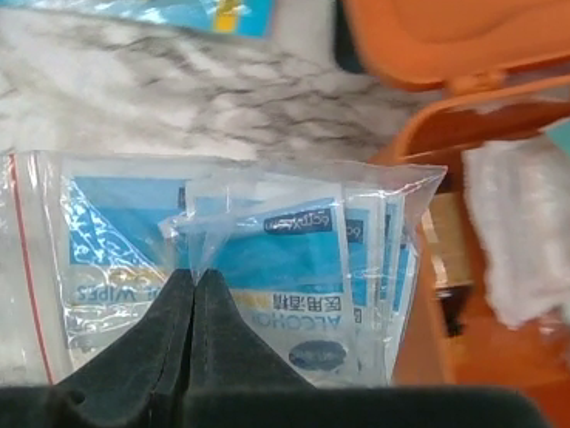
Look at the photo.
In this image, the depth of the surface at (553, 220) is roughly 12.6 in.
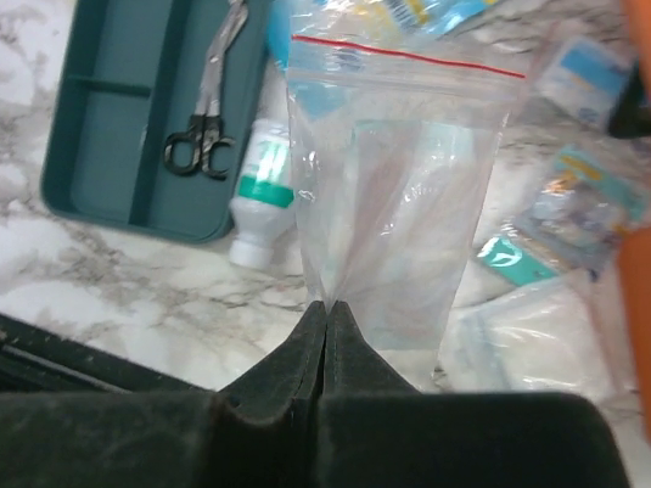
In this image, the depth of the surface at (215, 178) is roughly 14.4 in.
